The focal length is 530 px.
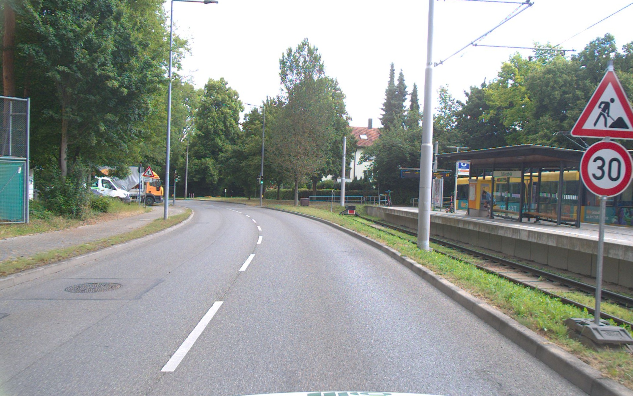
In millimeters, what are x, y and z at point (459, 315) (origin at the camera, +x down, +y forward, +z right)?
(1512, 6966, 1799)

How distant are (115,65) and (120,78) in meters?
0.58

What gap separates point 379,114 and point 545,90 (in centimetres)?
2681

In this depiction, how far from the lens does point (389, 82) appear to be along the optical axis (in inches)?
2616

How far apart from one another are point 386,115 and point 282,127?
869 inches

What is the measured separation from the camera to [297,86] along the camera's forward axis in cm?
4784

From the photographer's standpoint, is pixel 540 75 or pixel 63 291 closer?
pixel 63 291

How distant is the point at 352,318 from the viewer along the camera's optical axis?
669 centimetres

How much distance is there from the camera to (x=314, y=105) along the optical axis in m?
47.9

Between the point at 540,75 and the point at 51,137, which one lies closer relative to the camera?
the point at 51,137

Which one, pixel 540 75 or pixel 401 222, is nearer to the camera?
pixel 401 222

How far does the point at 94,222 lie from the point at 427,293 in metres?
17.0

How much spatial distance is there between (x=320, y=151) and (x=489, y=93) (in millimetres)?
22391

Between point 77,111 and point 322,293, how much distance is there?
16.5 m

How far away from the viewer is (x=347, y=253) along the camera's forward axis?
14.1m

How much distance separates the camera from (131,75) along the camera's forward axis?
19552 mm

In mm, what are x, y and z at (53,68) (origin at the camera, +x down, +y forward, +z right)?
(-4482, 19869, -9997)

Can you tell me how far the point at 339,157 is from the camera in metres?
61.7

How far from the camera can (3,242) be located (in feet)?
43.9

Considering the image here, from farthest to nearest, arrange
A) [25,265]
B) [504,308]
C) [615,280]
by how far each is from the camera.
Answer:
[615,280], [25,265], [504,308]

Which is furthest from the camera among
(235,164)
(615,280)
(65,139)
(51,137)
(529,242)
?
(235,164)

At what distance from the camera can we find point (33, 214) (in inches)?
763

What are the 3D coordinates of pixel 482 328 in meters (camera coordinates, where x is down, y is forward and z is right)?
(1.50, 6.26, 1.89)
